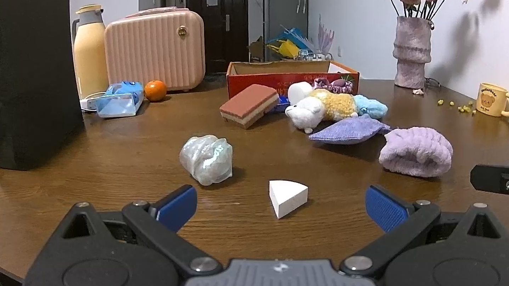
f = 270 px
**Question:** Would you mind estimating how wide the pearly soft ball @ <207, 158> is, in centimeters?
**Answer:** The pearly soft ball @ <207, 158>: about 6.7 centimeters.

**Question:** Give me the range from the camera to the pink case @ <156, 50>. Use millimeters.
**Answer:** Its depth is about 679 millimeters.

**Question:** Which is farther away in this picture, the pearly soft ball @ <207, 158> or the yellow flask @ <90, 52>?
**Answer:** I think the yellow flask.

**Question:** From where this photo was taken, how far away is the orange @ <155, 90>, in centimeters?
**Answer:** About 64.7 centimeters.

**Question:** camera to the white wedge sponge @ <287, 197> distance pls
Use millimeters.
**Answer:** Roughly 263 millimeters.

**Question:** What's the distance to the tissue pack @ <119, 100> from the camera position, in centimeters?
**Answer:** Estimated at 53.0 centimeters.

